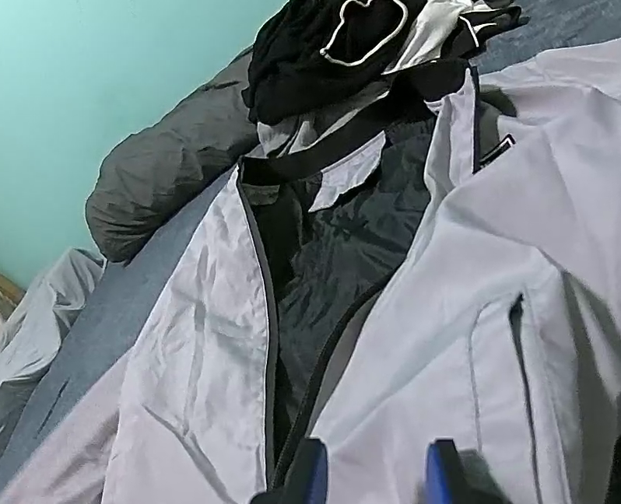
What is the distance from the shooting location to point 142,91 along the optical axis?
132.0cm

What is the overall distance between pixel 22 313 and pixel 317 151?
4.955 ft

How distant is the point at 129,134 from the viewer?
4.625 feet

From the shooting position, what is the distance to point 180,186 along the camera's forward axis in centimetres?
110.5

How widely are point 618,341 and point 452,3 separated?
2.068ft

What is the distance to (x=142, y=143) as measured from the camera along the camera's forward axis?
1.18m

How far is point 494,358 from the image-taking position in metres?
0.13

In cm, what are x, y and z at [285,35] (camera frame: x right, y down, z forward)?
(-4.5, -32.6, 67.1)

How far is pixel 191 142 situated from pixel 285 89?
462mm

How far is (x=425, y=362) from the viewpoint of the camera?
16.1 centimetres

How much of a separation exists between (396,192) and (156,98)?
1139 millimetres

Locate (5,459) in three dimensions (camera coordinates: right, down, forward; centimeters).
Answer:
(-75.1, 44.3, 90.3)

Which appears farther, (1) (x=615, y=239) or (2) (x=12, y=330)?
(2) (x=12, y=330)

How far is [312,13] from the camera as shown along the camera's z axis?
663 mm

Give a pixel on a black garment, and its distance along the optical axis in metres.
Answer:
(331, 40), 0.620 metres

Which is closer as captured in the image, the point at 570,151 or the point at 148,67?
the point at 570,151

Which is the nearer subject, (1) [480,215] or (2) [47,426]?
(1) [480,215]

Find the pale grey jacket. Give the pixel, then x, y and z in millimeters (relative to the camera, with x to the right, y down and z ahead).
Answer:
(440, 297), at (52, 18, 188)

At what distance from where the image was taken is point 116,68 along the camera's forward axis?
1288 millimetres
